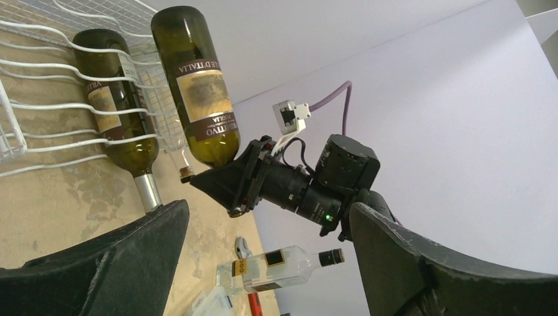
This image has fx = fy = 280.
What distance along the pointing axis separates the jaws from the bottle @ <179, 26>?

281 millimeters along the approach axis.

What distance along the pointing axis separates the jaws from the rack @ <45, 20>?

296 millimeters along the approach axis.

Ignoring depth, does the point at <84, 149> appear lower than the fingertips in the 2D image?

No.

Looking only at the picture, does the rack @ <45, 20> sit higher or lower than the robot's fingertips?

The rack @ <45, 20> is higher in the picture.

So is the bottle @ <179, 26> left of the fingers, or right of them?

Going by the photo, left.

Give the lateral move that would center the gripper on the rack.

About 300 millimeters to the left.

